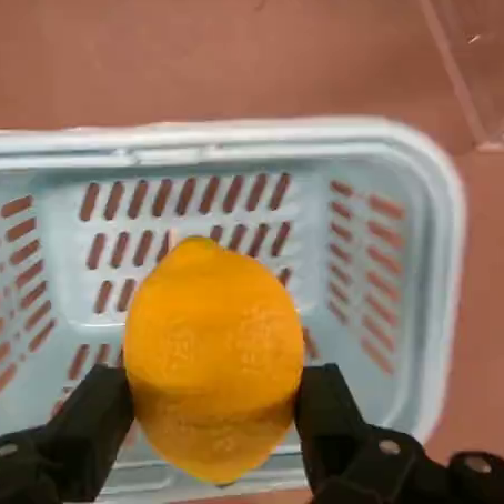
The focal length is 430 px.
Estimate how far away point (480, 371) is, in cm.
49.1
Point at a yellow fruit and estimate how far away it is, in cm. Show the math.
Pixel: (214, 331)
Opposite edges: (128, 320), (292, 401)
Size in the image = √((292 - 128)² + (401 - 320)²) = 183 px
Actual size ≈ 5.5 cm
Distance from the camera = focal length × actual size / size in the image = 430 × 5.5 / 183 = 12.9 cm
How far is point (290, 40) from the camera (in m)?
0.368
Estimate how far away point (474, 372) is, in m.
0.490
